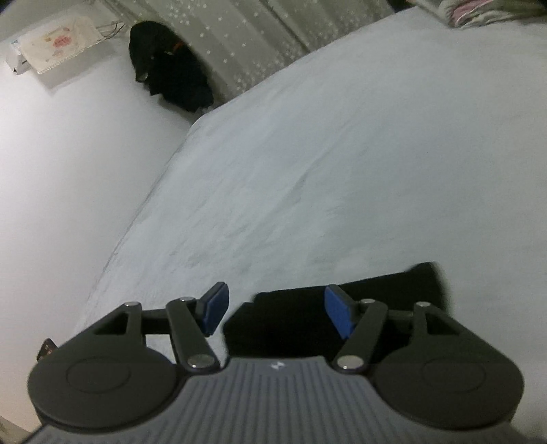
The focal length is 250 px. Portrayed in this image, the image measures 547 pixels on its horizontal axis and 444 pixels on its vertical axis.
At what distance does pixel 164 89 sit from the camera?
6.811 ft

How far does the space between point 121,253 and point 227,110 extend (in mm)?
865

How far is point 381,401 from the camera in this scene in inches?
1.70

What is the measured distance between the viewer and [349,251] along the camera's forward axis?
245 millimetres

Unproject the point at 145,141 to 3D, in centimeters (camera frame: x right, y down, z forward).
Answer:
(-112.3, -75.0, 190.1)

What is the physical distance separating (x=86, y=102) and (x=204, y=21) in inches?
52.94

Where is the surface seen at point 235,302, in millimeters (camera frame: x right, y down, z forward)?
(-50, 89, 303)

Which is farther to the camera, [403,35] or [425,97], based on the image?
[403,35]

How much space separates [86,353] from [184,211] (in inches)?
24.45

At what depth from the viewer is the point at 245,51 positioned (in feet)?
6.705

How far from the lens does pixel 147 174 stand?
187.8 centimetres

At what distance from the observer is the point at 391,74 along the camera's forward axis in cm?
40.6

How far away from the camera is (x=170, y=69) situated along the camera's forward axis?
1969mm

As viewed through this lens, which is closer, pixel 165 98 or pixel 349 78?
pixel 349 78

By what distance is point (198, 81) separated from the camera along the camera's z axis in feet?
7.371

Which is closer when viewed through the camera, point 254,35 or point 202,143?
point 202,143

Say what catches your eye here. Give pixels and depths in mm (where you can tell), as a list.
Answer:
- dotted curtain (239, 38): 1930 mm
- black garment (393, 290)
- sheet (342, 154): 350 mm

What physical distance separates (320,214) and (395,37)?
67.1cm
